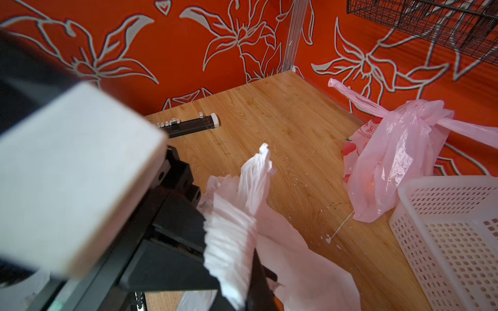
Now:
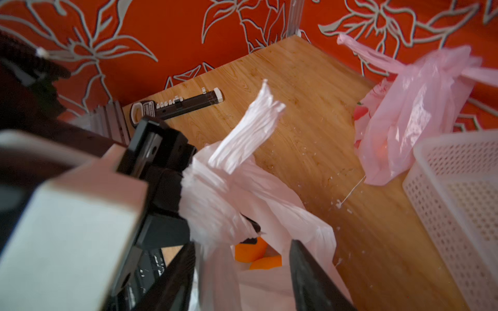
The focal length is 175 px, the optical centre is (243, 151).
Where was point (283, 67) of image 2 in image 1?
[278, 99]
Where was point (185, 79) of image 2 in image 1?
[184, 101]
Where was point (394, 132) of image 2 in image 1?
[380, 171]
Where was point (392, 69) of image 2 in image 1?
[377, 113]
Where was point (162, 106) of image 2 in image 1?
[159, 127]
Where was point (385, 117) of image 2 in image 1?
[371, 156]
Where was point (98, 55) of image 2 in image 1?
[101, 74]
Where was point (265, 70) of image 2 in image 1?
[261, 100]
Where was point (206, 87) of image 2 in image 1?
[204, 112]
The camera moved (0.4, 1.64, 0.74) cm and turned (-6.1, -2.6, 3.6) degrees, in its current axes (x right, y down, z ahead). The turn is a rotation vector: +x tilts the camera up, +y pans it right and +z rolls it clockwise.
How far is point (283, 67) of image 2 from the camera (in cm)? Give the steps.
In image 1: (278, 99)
Lens distortion: small, but non-square pixels can throw off triangulation
Depth by eye ≈ 61.8 cm
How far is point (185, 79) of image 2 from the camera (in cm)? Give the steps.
In image 1: (184, 101)
Lens distortion: small
Without the rotation = (184, 101) rotated by (6.1, 2.6, -3.6) degrees = (187, 85)
Shift in y = 85 − 79 = 6 px, too small to triangulate
Depth by eye ≈ 65.7 cm
